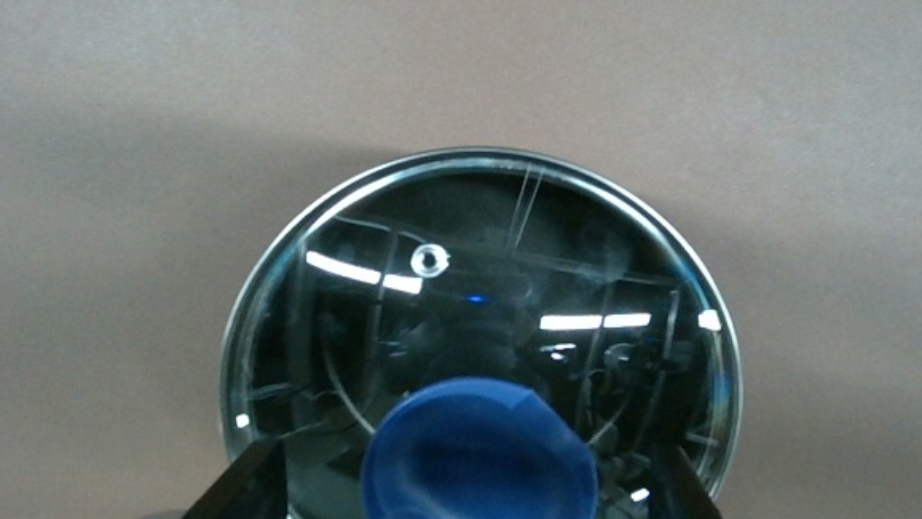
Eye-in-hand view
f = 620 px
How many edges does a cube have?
A cube has 12 edges.
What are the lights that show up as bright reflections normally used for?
Lighting up a room.
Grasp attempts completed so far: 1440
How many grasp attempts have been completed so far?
1440 grasp attempts have been completed so far.
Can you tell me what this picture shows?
A shiny, round, dark glassy object reflecting ceiling lights sits on a plain brownish-grey surface, with a rounded blue piece in front of it and dark gripper tips at the bottom edge.
